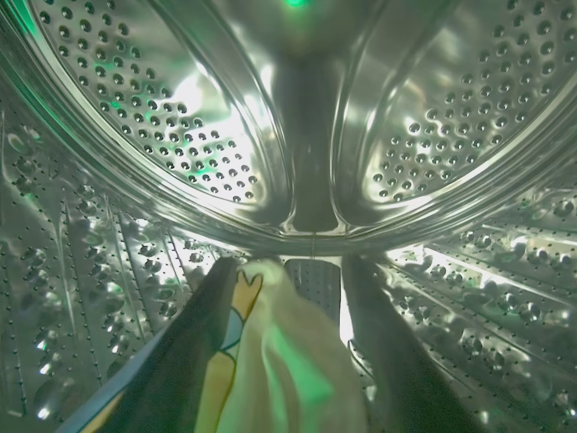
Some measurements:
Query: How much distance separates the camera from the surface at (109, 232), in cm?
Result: Estimated at 26.0 cm.
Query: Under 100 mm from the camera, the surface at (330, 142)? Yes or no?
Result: No.
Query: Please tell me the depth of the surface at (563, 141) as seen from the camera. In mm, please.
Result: I'd estimate 217 mm.
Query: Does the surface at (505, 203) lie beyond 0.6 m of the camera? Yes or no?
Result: No.
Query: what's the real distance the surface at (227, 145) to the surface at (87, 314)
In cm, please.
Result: I get 18.2 cm.
